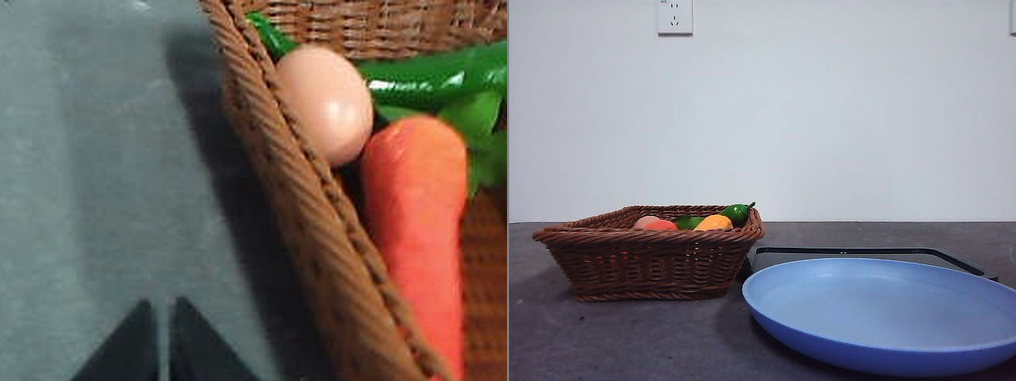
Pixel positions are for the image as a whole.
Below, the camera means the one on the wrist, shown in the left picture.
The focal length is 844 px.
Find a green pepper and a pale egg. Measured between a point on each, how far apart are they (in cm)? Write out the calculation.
Green pepper: at (477, 70), depth ≈ 40.4 cm
Pale egg: at (323, 105), depth ≈ 35.0 cm
Gap in the image plane ≈ 8.5 cm
Depth gap = 40.4 - 35.0 = 5.4 cm
Total distance = √(gap in the image plane² + depth gap²) = √(8.5² + 5.4²) = 10.1 cm
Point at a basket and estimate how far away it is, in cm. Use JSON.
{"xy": [338, 344], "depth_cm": 26.3}
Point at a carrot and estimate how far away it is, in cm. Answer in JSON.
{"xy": [416, 232], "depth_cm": 30.0}
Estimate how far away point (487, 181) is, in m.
0.383
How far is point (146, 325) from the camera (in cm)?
11.0
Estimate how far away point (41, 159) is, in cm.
35.4
